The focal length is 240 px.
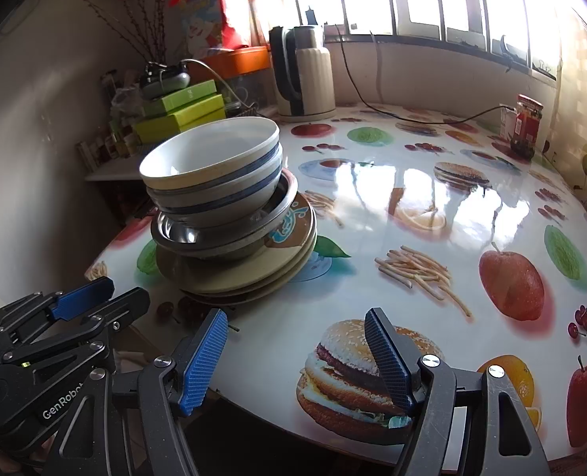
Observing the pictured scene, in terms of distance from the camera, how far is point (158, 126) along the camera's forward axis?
0.507 m

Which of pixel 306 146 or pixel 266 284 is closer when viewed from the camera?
pixel 266 284

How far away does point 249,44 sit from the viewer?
22.88 inches

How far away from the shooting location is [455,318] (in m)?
0.145

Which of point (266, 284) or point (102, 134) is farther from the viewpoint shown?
point (102, 134)

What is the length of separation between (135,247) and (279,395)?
26.0 cm

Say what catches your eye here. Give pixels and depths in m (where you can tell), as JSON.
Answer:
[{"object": "kettle", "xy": [303, 74], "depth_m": 0.444}, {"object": "steel dish", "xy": [200, 236], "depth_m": 0.164}, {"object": "red jar", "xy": [526, 126]}, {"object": "table", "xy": [433, 201], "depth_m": 0.247}]

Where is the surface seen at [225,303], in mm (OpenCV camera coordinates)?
(-52, 50, 176)

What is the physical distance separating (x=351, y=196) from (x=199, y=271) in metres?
0.185

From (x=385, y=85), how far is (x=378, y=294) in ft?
2.187

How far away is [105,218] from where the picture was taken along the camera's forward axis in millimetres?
848

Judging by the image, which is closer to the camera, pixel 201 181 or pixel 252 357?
pixel 201 181

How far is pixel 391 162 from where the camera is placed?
12.69 inches

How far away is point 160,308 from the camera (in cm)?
19.5

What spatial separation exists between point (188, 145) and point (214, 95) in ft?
1.476

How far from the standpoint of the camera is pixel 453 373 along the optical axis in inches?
2.29

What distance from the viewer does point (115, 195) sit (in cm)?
81.7

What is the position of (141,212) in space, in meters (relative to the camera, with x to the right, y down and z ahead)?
(-0.245, -0.043, 0.337)
